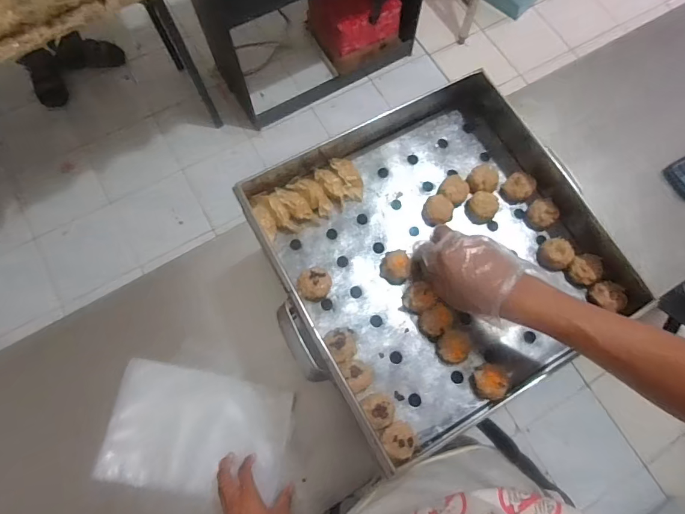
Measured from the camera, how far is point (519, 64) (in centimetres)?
184.3

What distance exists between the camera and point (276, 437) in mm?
669

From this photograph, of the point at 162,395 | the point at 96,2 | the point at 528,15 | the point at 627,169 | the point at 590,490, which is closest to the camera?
the point at 162,395

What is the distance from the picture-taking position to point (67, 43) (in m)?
1.817

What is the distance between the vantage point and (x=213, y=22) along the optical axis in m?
1.429

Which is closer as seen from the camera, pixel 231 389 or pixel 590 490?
pixel 231 389

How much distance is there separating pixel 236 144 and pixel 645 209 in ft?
4.647

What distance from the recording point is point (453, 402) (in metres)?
0.525

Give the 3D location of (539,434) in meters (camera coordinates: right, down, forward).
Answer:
(0.696, 0.628, 1.458)

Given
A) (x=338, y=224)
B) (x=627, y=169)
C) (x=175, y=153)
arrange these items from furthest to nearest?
(x=175, y=153)
(x=627, y=169)
(x=338, y=224)

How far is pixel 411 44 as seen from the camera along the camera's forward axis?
1.777 metres

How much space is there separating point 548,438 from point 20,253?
6.707 feet

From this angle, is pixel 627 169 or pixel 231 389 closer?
pixel 231 389

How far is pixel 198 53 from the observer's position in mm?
1880

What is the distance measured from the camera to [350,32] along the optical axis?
1.696 metres

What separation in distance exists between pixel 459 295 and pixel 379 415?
0.559ft

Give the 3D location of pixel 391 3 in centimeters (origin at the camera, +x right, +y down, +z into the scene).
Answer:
(19.3, -98.6, 162.0)

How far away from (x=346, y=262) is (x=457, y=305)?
0.160 meters

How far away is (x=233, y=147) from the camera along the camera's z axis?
1.708 m

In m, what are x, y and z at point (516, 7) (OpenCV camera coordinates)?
(0.809, -1.155, 1.911)

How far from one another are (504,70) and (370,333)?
5.669 feet

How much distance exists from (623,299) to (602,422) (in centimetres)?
117.0

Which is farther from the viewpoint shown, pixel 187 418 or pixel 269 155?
pixel 269 155
